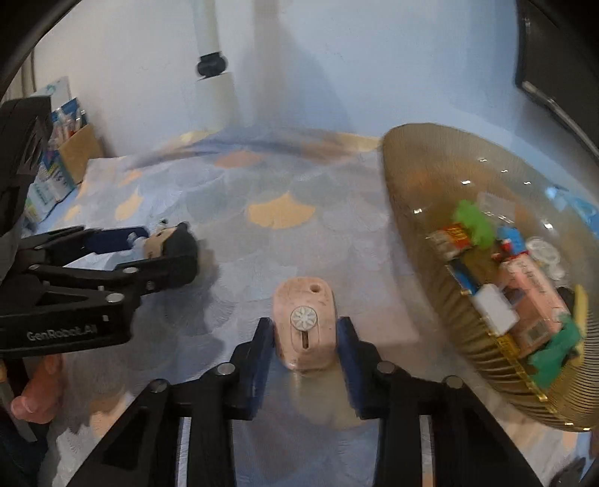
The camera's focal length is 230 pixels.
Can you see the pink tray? no
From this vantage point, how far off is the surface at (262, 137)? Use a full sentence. The surface at (262, 137) sits 22.5 cm from the camera.
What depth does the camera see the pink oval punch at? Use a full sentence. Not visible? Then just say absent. The z-distance from the camera to the pink oval punch is 11.7 cm.
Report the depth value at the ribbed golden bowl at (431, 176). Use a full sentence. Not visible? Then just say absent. The photo places the ribbed golden bowl at (431, 176) at a depth of 16.4 cm.
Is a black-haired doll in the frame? no
